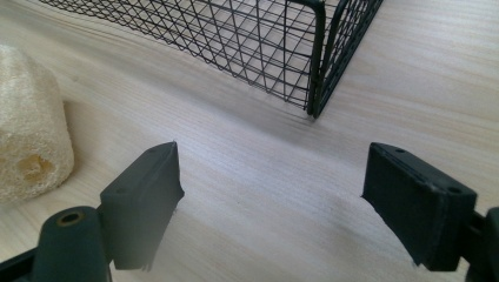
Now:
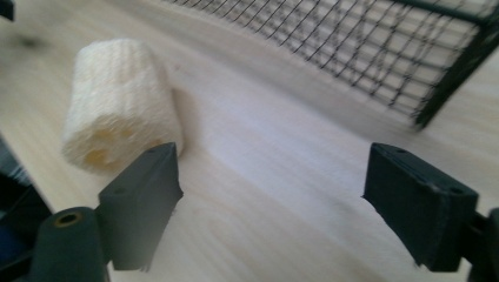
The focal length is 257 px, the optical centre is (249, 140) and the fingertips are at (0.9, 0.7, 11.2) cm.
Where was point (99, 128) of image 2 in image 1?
out of view
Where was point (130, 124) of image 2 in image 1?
out of view
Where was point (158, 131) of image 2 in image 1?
[30, 143]
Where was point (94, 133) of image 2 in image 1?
out of view
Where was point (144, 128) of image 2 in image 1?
[8, 141]
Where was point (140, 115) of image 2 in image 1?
[1, 126]
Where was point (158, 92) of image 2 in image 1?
[34, 101]
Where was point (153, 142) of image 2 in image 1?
[31, 158]
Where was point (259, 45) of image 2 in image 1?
[163, 50]
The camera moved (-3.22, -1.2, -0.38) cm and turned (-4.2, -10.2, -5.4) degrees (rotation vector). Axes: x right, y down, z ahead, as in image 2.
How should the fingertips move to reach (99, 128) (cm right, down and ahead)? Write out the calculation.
In image 1: out of view, so can't triangulate
Estimated depth ≈ 13.4 cm
Right of the camera = (x - centre x) * depth / focal length = (99 - 249) * 13.4 / 257 = -7.8 cm
Down from the camera = (y - centre y) * depth / focal length = (128 - 140) * 13.4 / 257 = -0.6 cm
Offset = (right, down, depth) - fingertips = (-7.8, -0.6, 13.4) - (0.9, 0.7, 11.2) = (-8.7, -1.3, 2.2) cm
Is that point where the fingertips would close? no
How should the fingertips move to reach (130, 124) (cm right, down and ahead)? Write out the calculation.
In image 1: out of view, so can't triangulate
Estimated depth ≈ 13.9 cm
Right of the camera = (x - centre x) * depth / focal length = (130 - 249) * 13.9 / 257 = -6.4 cm
Down from the camera = (y - centre y) * depth / focal length = (124 - 140) * 13.9 / 257 = -0.9 cm
Offset = (right, down, depth) - fingertips = (-6.4, -0.9, 13.9) - (0.9, 0.7, 11.2) = (-7.3, -1.6, 2.7) cm
Is that point where the fingertips would close? no
